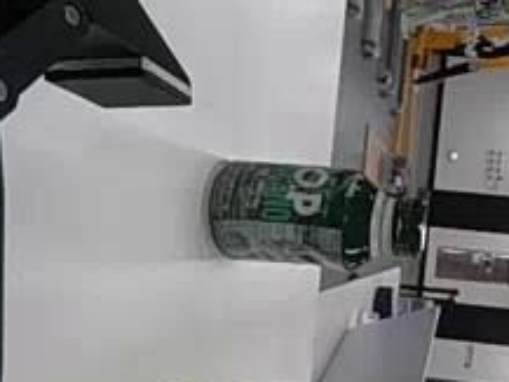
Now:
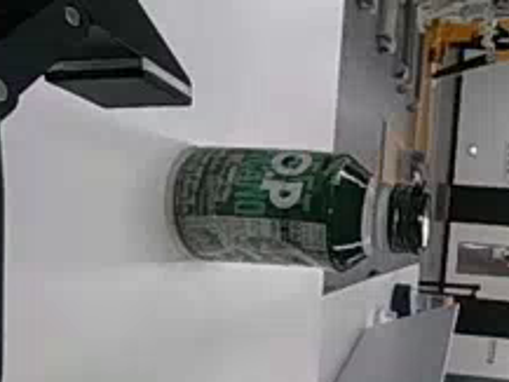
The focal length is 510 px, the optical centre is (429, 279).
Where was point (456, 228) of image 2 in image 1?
[435, 233]
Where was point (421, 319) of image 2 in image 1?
[403, 321]
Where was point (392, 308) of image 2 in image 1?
[375, 309]
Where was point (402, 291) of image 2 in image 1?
[384, 294]
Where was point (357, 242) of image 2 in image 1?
[365, 247]
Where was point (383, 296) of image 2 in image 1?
[366, 298]
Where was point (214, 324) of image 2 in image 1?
[233, 315]
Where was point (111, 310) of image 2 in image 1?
[158, 299]
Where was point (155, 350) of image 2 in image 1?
[188, 335]
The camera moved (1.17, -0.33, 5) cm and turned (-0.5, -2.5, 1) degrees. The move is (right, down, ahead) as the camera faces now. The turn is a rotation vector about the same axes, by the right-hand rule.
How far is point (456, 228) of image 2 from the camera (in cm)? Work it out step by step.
Match in image 1: (435, 233)
Lens distortion: small
With the camera's turn undone = (435, 233) rotated by (0.5, 2.5, -1) degrees = (456, 228)
Parallax in x = 456 − 456 = 0 px, too small to triangulate
Depth by eye ≈ 982.6 cm
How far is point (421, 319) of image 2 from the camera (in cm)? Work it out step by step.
Match in image 1: (403, 321)
Lens distortion: small
With the camera's turn undone = (403, 321) rotated by (0.5, 2.5, -1) degrees = (426, 317)
Parallax in x = 426 − 421 = 5 px, too small to triangulate
Depth by eye ≈ 115.4 cm
